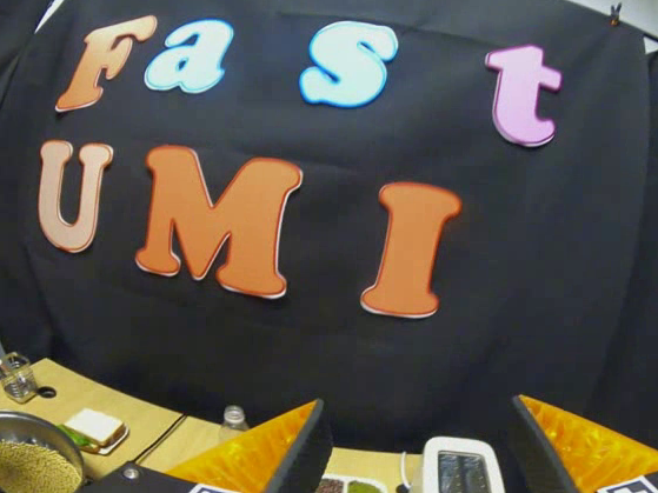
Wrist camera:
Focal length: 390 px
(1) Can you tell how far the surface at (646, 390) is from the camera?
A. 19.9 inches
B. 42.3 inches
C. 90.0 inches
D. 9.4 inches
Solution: A
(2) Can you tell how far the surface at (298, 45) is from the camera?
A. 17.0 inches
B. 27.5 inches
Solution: B
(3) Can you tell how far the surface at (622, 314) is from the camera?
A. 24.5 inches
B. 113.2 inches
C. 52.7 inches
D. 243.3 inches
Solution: A
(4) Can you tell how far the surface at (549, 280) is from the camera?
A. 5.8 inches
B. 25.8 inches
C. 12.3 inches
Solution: B
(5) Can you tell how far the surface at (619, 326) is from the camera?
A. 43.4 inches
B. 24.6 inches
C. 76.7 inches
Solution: B
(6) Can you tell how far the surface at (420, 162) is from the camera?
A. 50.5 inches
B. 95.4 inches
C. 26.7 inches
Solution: C
